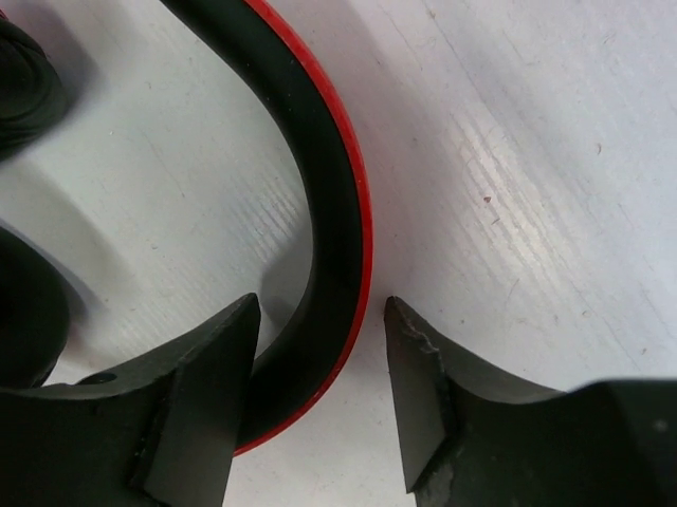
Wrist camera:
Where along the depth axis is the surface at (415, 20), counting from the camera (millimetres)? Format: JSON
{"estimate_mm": 119}
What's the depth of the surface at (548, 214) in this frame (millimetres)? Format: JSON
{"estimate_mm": 130}
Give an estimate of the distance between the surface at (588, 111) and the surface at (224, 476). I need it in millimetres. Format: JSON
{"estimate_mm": 147}
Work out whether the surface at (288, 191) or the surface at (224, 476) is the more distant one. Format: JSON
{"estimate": "surface at (288, 191)"}
